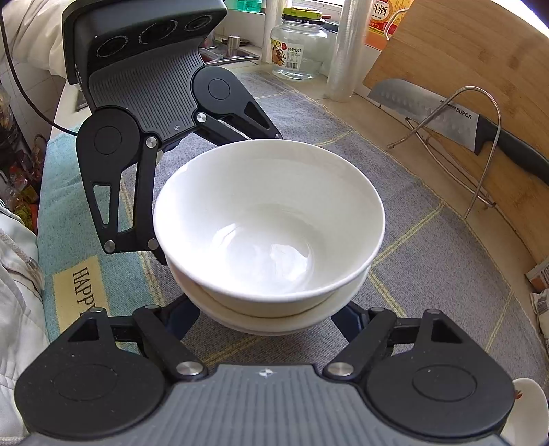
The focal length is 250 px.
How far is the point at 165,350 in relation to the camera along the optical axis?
0.064 m

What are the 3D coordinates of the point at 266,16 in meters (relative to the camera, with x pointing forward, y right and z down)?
(0.402, 0.003, -0.473)

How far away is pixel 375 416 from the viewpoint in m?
0.037

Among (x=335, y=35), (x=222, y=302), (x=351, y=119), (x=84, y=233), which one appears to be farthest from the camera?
(x=335, y=35)

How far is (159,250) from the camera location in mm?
149

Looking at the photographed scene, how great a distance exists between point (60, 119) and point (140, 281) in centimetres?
43.2

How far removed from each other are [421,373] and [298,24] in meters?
0.508

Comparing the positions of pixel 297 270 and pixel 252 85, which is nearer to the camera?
pixel 297 270

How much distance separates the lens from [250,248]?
0.468 ft

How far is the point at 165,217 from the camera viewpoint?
110 millimetres

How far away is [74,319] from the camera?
0.507 feet

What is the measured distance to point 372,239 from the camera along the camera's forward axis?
0.104 metres

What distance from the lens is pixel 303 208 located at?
15.1cm

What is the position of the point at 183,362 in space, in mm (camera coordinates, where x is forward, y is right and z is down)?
(59, -22, 33)

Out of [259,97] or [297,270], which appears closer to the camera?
[297,270]

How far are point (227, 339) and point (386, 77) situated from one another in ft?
1.257

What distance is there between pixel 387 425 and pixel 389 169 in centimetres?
30.3

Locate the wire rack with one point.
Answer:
[480,154]

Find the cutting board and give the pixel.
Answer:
(480, 62)

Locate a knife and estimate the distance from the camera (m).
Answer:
(456, 120), 0.219 m
